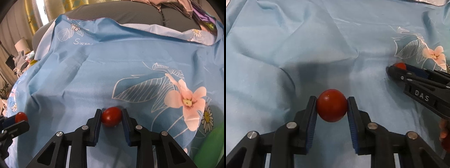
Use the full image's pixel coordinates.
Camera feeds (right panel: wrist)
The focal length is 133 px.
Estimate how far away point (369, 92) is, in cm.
18.7
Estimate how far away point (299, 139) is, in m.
0.070
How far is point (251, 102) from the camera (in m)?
0.125
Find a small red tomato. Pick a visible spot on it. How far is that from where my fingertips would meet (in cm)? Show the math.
Where the fingertips would meet: at (333, 102), depth: about 13.1 cm
Small red tomato: at (331, 108), depth: about 11.0 cm
Forward = object depth - fingertip depth = 11.0 - 13.1 = -2.1 cm
Right of the fingertips: about -0.1 cm
Down from the fingertips: about 0.0 cm
Straight-line distance = sqrt(forward^2 + right^2 + down^2) = sqrt((-2.1)^2 + (-0.1)^2 + 0.0^2) = 2.1 cm
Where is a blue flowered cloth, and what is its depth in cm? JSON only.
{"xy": [312, 33], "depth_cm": 18.8}
